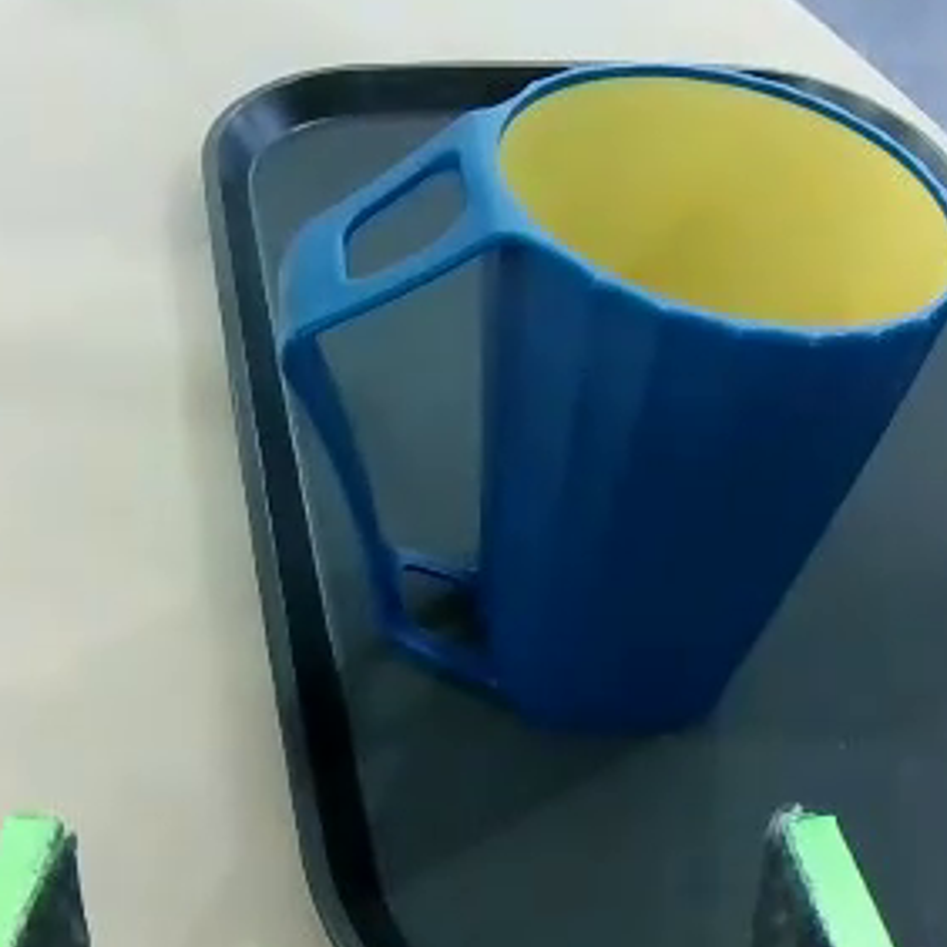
**Question:** the mug how wide
(in centimeters) Tell me briefly.
**Answer:** The mug: about 9.6 cm.

